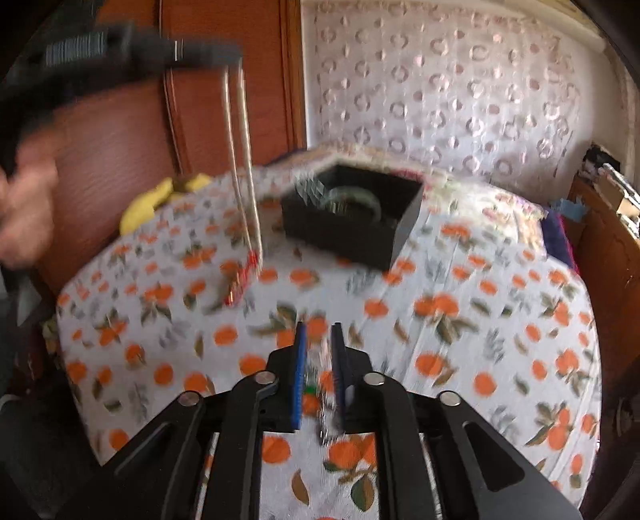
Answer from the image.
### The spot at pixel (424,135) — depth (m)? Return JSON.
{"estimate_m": 1.66}

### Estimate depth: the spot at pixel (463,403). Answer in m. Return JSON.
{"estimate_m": 0.06}

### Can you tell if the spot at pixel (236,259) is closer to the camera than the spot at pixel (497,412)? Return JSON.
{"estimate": false}

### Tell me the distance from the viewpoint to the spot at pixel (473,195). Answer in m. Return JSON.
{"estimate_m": 0.95}

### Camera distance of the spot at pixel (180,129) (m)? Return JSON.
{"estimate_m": 0.71}

